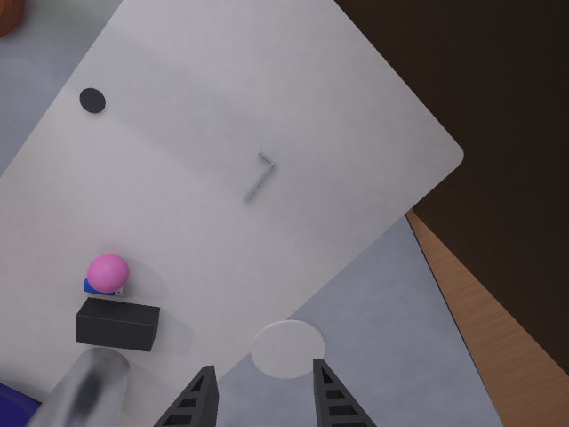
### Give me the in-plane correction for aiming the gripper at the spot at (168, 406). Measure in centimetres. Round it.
14 left, then 32 down

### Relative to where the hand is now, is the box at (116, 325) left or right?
left

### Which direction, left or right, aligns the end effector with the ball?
left

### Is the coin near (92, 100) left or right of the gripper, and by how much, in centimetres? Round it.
16 left

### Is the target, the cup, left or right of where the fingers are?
left

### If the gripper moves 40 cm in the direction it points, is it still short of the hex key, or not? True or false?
False

